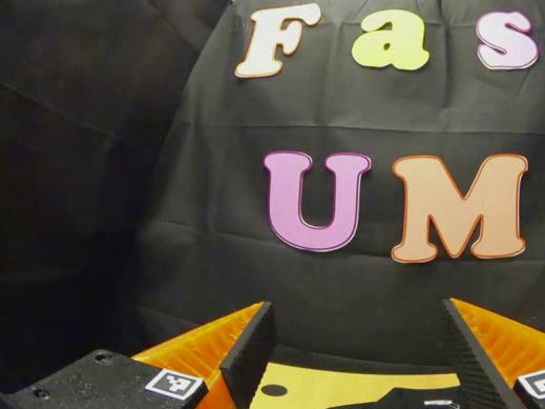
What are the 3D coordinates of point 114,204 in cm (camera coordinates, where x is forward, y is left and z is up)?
(89.8, 46.1, -2.1)

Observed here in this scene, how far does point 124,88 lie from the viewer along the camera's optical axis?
79.7cm

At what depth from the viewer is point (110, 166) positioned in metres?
0.84

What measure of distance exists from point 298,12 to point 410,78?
0.54 m

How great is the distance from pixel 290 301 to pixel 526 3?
4.085 feet

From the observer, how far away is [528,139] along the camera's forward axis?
2.041 ft

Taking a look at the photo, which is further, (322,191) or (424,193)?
(322,191)

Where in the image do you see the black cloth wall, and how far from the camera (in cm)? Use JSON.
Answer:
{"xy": [424, 118], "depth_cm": 77.2}

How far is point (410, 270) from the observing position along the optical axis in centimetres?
76.1

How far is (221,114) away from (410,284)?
0.83m

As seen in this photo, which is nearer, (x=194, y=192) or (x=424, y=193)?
(x=424, y=193)

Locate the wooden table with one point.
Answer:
(308, 397)

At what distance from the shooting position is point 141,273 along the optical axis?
1.04 m

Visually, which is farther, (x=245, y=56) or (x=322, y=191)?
(x=245, y=56)

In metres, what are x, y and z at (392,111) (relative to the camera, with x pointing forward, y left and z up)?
(0.819, -0.318, 0.280)

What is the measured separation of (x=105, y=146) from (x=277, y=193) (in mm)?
503

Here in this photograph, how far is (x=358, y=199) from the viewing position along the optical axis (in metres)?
0.83

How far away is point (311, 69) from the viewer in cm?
95.7

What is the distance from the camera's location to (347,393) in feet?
1.98
